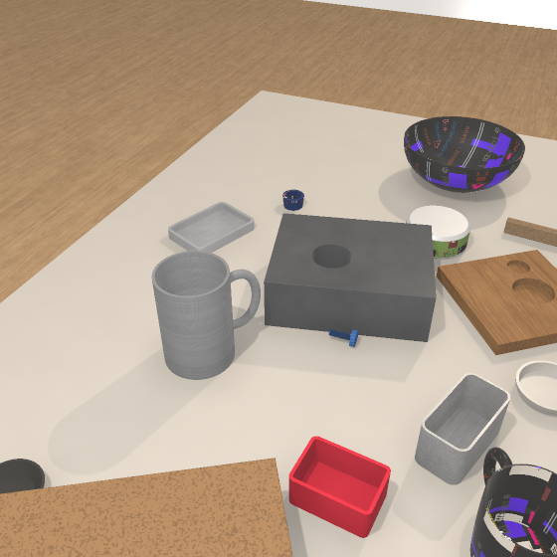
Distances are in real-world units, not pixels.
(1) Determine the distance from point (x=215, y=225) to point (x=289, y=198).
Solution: 12.7 cm
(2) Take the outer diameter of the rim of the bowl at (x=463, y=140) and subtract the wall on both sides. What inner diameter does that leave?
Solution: 17.5 cm
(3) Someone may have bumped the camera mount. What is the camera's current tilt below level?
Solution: 38 degrees
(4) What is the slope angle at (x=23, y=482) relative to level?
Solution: 1 degree
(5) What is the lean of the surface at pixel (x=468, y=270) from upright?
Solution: 90 degrees
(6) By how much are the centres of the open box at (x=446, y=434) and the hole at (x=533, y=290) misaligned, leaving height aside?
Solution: 25.0 cm
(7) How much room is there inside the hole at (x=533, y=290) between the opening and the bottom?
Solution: 1.1 cm
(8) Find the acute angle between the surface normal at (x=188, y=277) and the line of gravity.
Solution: 90 degrees
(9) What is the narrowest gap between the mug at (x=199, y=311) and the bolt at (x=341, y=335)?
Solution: 8.4 cm
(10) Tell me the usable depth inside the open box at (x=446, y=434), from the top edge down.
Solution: 4.6 cm
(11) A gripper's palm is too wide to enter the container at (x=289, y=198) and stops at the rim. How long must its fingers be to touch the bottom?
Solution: 1.4 cm
